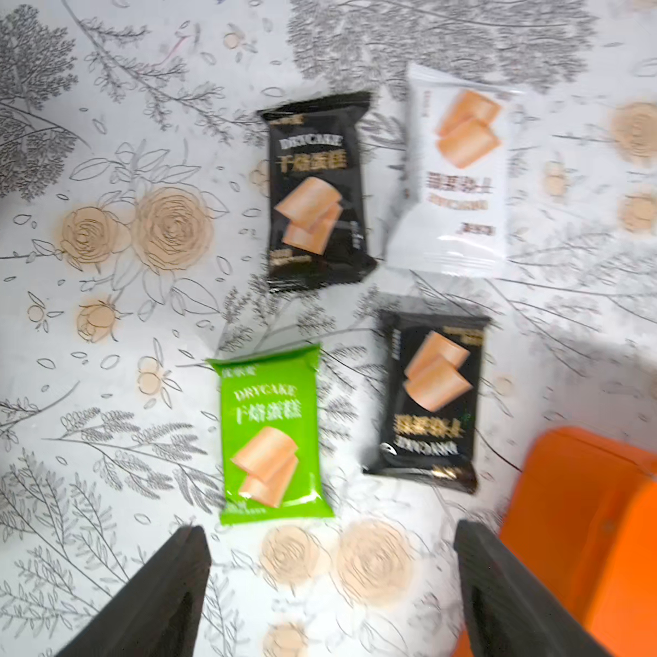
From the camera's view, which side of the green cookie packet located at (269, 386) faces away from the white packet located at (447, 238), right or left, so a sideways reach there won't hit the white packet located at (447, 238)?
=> left
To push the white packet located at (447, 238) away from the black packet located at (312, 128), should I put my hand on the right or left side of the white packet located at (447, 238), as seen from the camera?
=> left
